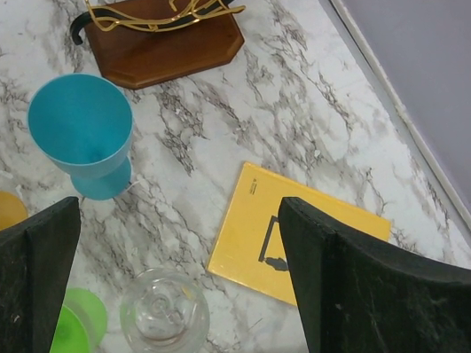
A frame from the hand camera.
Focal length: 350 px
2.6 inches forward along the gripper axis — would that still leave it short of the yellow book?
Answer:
Yep
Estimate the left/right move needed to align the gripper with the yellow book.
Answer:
Right by 2.9 inches
